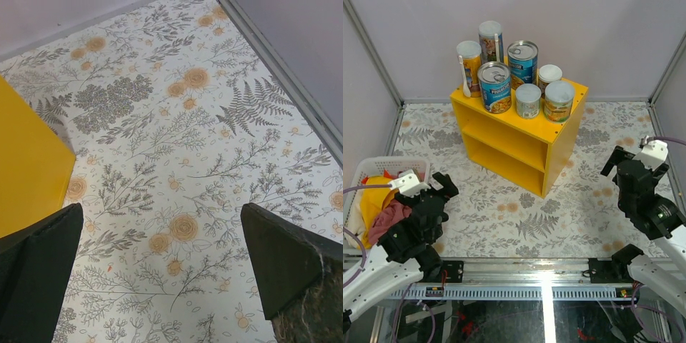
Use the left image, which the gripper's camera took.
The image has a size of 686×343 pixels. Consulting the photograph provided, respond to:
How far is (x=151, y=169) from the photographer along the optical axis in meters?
0.436

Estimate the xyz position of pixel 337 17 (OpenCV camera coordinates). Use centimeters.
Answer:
(22.7, -21.1, 38.7)

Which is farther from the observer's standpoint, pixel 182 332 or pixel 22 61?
pixel 22 61

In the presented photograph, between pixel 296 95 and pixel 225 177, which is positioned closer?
pixel 225 177

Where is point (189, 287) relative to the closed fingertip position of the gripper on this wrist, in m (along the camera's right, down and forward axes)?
(0.029, 0.132, 0.216)

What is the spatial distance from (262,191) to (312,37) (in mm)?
256

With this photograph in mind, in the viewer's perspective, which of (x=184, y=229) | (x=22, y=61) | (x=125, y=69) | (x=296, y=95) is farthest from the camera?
(x=22, y=61)

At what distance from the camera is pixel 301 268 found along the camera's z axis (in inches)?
3.47

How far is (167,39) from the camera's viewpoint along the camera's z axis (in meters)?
0.540

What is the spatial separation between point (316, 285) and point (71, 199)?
0.401m

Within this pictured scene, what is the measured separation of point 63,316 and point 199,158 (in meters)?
0.293

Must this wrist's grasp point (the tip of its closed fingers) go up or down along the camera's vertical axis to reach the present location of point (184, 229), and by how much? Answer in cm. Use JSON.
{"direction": "down", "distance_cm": 6.1}

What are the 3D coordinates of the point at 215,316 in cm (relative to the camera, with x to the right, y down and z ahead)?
(5.5, 18.3, 34.9)

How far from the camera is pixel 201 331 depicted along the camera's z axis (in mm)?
344

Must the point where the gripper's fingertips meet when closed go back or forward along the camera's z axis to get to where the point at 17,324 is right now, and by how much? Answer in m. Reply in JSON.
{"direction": "back", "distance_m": 0.067}

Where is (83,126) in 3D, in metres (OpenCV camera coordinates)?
(-0.152, -0.077, 0.479)

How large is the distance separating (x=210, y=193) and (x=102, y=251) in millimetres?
177

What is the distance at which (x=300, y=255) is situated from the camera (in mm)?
89

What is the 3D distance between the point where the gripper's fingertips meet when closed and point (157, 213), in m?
0.263

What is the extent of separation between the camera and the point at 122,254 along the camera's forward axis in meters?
0.390

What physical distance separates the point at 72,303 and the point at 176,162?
9.76 inches

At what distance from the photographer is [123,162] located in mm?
445

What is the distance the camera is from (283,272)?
0.102 metres

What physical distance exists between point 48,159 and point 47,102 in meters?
0.184

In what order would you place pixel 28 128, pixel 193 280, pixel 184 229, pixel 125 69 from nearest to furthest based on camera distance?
pixel 28 128
pixel 193 280
pixel 184 229
pixel 125 69

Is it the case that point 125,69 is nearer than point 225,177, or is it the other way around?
point 225,177

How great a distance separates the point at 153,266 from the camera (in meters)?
0.380
